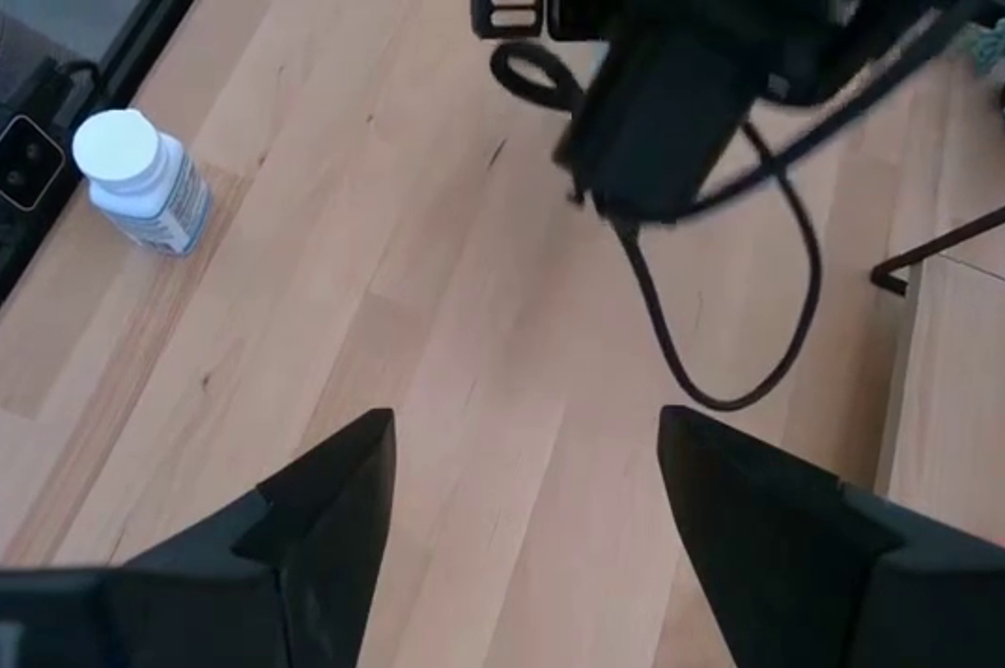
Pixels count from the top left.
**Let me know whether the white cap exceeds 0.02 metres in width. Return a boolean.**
True

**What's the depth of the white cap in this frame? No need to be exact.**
~0.30 metres

